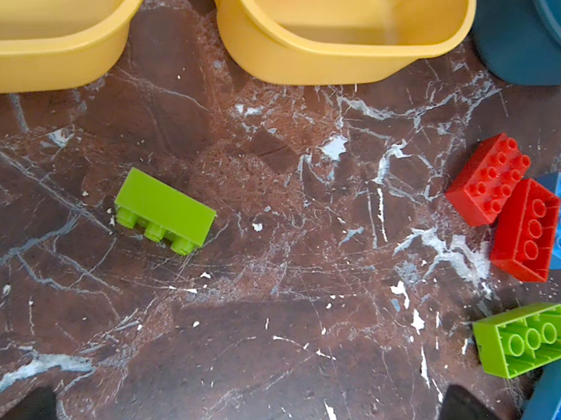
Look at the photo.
Which is smaller in the real world: the green lego @ (152, 207) or the red lego @ (481, 188)?
Answer:
The green lego.
Which side of the image would the red lego @ (481, 188) move toward on its way to the green lego @ (152, 207), the left or the right?
Answer:
Left.
Which direction on screen, down or up, brings the green lego @ (152, 207) to the green brick @ (523, 339)?
Answer:
Down.
